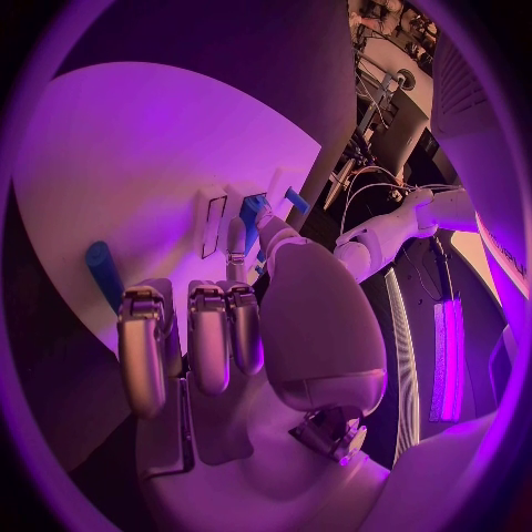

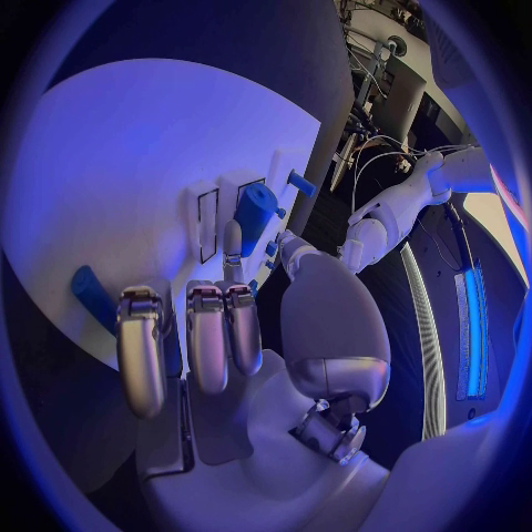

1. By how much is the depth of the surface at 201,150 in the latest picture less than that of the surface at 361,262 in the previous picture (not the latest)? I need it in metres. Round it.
0.20 metres.
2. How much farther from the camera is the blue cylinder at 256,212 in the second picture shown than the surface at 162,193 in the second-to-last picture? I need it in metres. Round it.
0.03 metres.
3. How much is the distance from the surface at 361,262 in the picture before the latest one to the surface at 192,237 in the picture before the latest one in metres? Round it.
0.33 metres.
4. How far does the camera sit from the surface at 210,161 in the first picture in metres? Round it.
0.09 metres.
